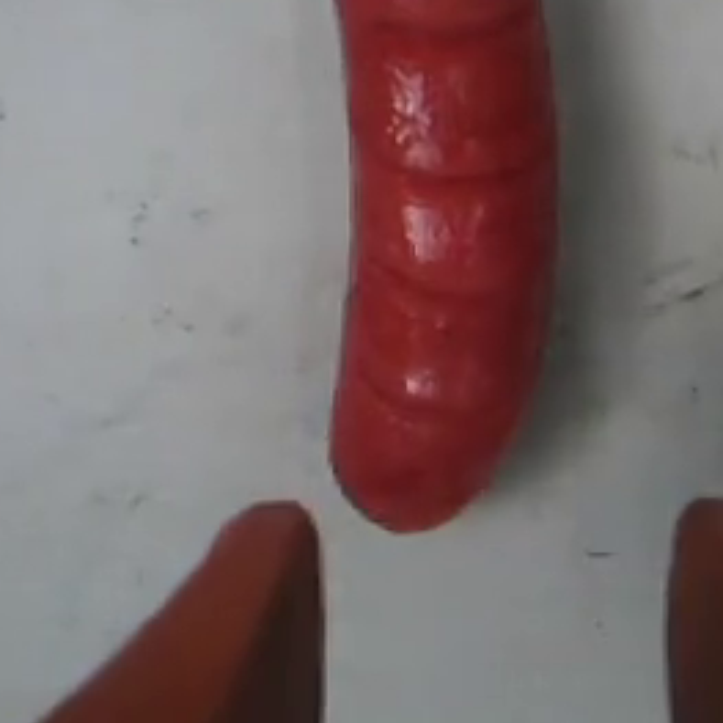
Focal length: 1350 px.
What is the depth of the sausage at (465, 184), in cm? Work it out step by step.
Physical size ≈ 2.7 cm
Opposite edges: (353, 184), (556, 184)
Size in the image = 556 − 353 = 203 px
Depth = focal length × physical size / size in the image = 1350 × 2.7 / 203 = 18.0 cm
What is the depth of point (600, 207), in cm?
20.1
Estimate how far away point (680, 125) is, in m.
0.20
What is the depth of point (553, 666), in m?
0.21
